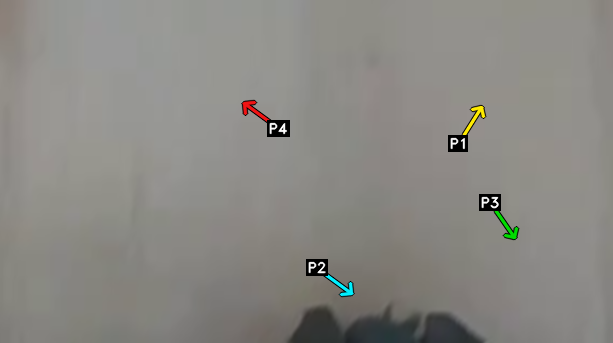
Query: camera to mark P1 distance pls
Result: approx. 11.4 centimeters
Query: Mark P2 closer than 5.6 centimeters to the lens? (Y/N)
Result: N
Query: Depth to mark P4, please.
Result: approx. 11.4 centimeters
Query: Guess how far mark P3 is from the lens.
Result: approx. 10.9 centimeters
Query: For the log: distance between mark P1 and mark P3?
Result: approx. 2.1 centimeters
